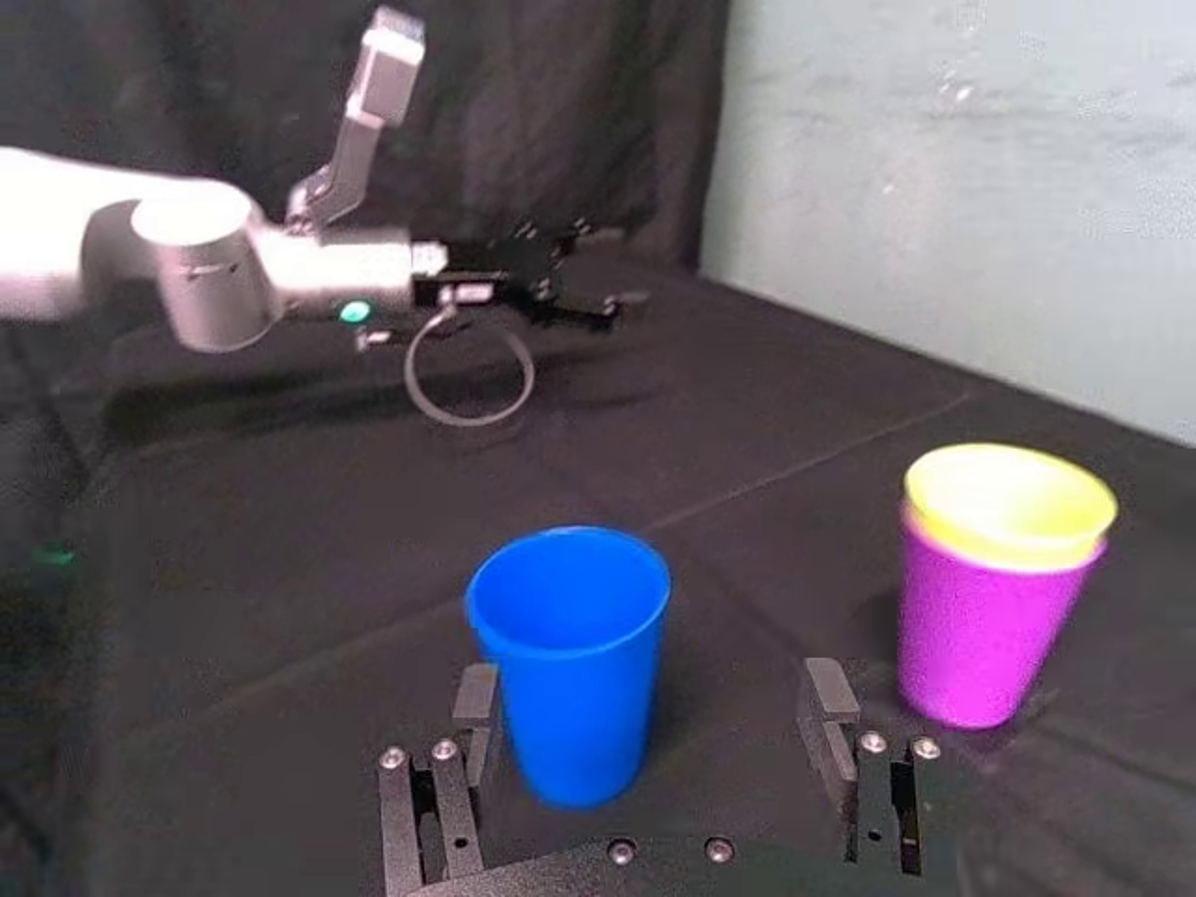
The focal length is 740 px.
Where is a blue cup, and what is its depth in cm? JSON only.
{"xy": [569, 656], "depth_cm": 21.0}
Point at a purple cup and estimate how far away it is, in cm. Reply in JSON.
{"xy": [982, 626], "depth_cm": 24.7}
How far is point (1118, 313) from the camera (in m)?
0.715
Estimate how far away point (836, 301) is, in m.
1.035
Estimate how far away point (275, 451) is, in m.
0.496
